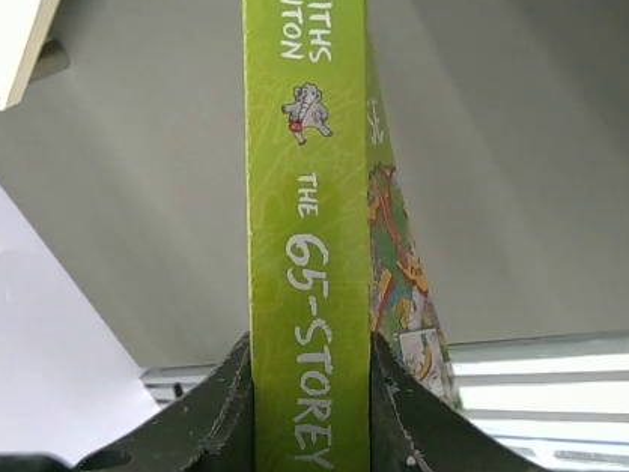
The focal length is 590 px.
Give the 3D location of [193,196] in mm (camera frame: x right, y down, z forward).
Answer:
(-100, -33, 495)

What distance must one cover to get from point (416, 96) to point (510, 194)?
0.068 meters

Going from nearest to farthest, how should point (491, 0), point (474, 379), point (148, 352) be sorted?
point (491, 0), point (474, 379), point (148, 352)

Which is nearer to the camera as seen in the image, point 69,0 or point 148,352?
point 69,0

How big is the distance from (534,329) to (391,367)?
0.799 feet

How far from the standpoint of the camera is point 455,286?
35.1cm

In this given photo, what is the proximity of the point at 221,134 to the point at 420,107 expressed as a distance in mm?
169

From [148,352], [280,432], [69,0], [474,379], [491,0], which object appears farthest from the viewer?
[148,352]

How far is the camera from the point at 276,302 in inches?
4.32

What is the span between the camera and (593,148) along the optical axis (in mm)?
252

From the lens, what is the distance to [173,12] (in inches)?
15.01

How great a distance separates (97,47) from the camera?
46.3 centimetres

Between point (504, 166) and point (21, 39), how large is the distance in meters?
0.324

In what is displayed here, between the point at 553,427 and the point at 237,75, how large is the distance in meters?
0.297

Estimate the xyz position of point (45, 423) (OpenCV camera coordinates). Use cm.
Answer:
(-37.2, 26.0, 81.0)

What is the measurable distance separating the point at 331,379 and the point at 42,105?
0.567m

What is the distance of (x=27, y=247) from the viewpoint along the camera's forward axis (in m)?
0.833

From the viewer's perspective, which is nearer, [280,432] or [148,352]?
[280,432]

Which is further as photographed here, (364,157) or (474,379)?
(474,379)

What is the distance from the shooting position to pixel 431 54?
279 millimetres

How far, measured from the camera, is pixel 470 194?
0.308 m

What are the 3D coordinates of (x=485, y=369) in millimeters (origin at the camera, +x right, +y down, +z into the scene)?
(110, 86, 374)

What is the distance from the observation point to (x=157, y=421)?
8.8 cm
